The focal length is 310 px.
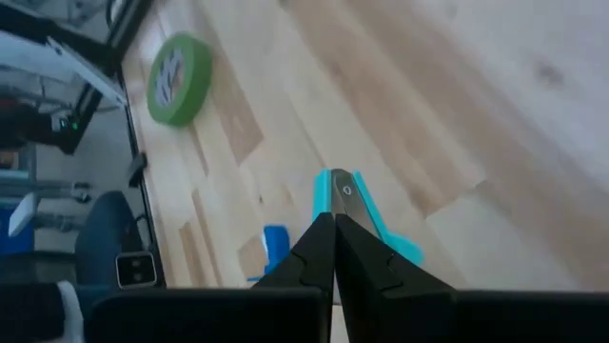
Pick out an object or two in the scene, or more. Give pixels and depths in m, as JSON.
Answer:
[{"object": "teal stapler", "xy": [347, 194], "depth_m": 0.119}]

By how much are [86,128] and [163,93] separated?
381 millimetres

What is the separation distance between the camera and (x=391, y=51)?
207 mm

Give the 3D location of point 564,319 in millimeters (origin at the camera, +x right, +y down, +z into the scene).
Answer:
(29, 17, 34)

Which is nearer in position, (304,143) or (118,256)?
(304,143)

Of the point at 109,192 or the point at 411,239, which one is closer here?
the point at 411,239

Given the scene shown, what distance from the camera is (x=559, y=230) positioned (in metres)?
0.141

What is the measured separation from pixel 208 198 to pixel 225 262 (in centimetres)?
7.6

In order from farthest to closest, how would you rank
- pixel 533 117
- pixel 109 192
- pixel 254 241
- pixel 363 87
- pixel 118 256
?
pixel 109 192, pixel 118 256, pixel 254 241, pixel 363 87, pixel 533 117

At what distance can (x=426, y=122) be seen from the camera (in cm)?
18.6

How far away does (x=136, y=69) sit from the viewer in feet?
1.735

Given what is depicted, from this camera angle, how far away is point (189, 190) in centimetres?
37.4

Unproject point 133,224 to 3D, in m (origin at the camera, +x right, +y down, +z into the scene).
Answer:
(-0.240, 0.073, 0.430)

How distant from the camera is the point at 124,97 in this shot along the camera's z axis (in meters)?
0.537

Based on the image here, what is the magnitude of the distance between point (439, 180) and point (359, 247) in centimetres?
12.2

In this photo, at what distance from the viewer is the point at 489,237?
0.519ft

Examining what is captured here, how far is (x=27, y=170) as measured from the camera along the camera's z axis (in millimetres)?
2615

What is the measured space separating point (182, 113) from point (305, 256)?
357 millimetres
